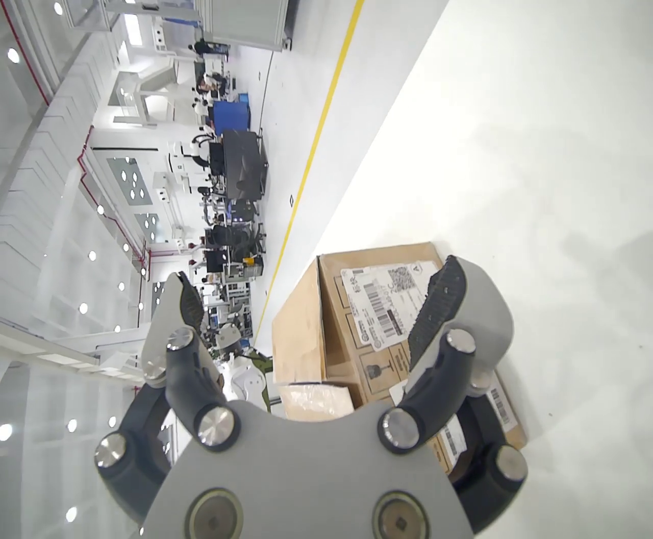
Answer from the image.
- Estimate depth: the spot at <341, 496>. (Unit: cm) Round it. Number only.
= 5
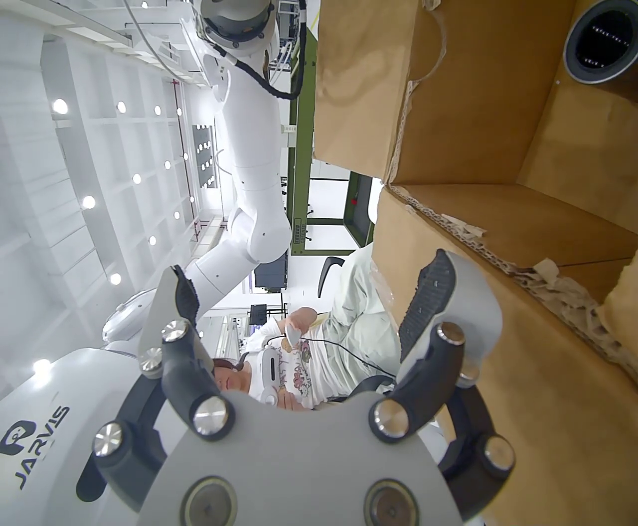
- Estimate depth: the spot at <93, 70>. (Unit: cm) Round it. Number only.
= 406
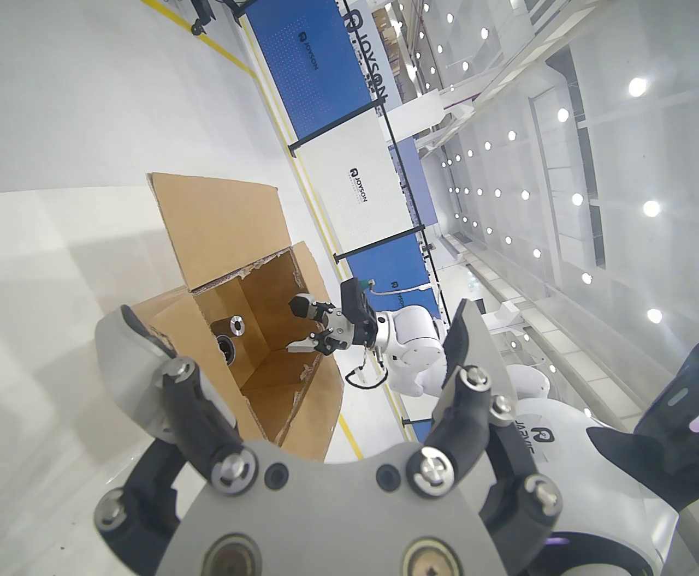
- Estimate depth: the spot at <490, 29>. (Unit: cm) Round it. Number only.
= 454
